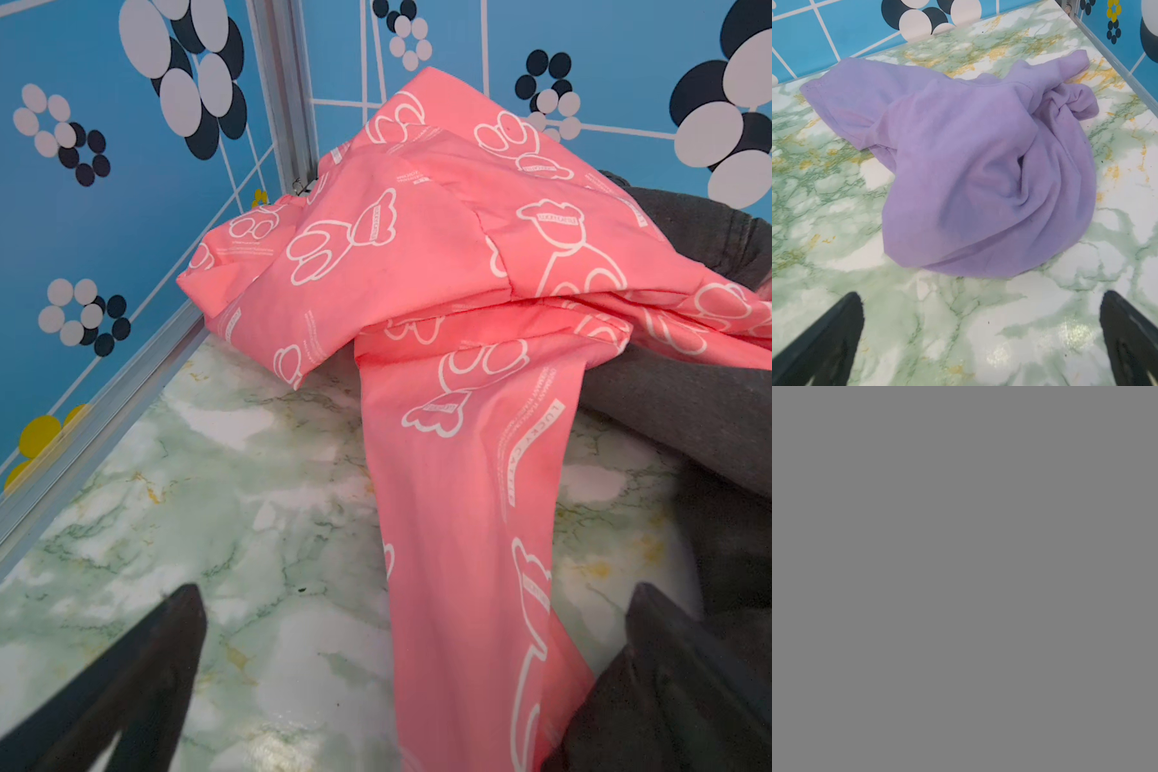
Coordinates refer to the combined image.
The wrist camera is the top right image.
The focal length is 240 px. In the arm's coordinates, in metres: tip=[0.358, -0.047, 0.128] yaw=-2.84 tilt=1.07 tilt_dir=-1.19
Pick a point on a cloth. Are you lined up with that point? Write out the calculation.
Cloth: at (981, 164)
Going straight down, the gripper lands at: (996, 322)
Gap right in the picture ≈ -0.001 m
Gap up in the picture ≈ 0.087 m
Picture right, in the arm's axes = (cos(yaw), sin(yaw)) = (cos(-2.84), sin(-2.84)) = (-0.955, -0.297)
Picture up, in the arm's axes = (-sin(yaw), cos(yaw)) = (0.297, -0.955)
Move = gap right * picture right + gap up * picture up = -0.001 * (-0.955, -0.297) + 0.087 * (0.297, -0.955) = (0.027, -0.083) m
Goal = tip + move = (0.358, -0.047) + (0.027, -0.083) = (0.385, -0.130) m
Length of the move = sqrt(0.027^2 + (-0.083)^2) = 0.087 m
Lined up (within 0.02 m)? 0.087 >= 0.02, so no
